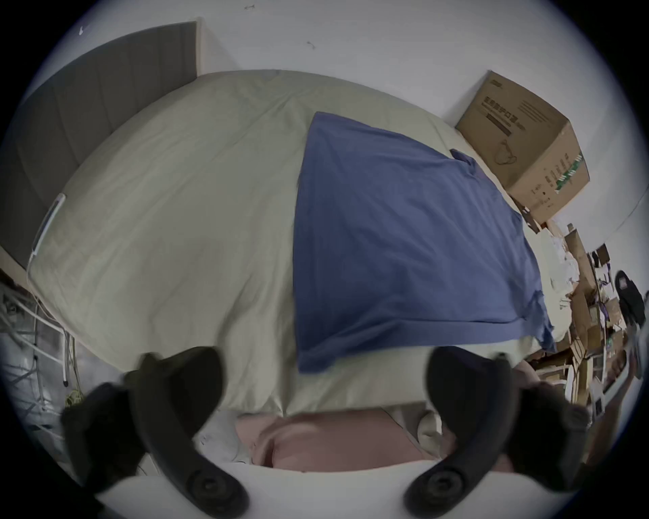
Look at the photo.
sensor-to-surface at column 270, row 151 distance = 263mm
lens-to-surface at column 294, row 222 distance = 213mm
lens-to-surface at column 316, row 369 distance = 149mm
